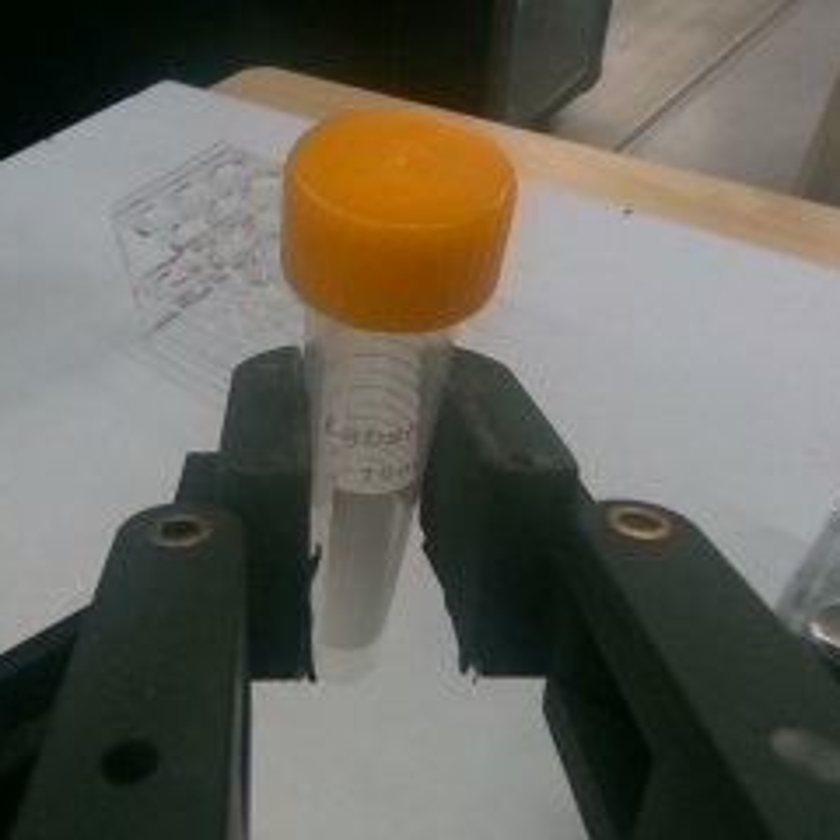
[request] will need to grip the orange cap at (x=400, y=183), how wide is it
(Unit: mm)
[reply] Around 20 mm across.
